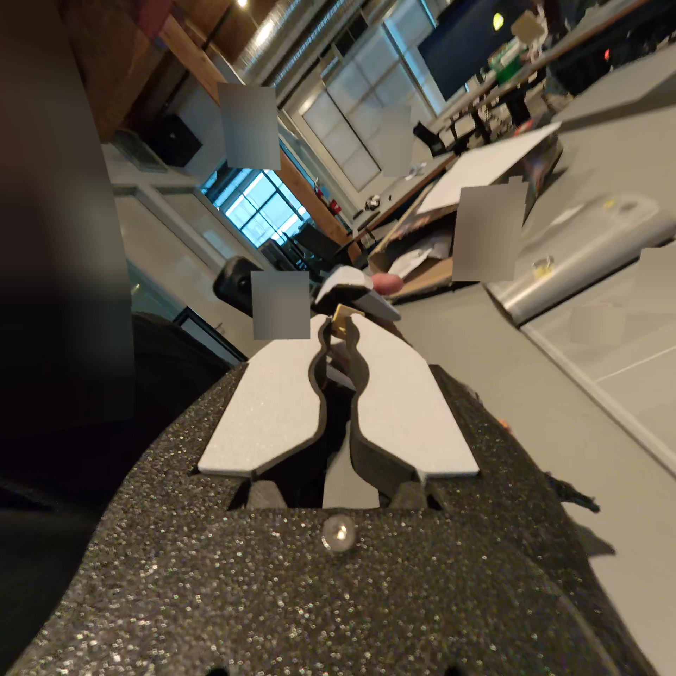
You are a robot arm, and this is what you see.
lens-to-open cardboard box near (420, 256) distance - 50.6 centimeters.
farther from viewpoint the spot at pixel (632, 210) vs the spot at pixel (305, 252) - The spot at pixel (305, 252).
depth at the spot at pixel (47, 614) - 18.3 centimeters.
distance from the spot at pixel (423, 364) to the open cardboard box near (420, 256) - 45.4 centimeters.
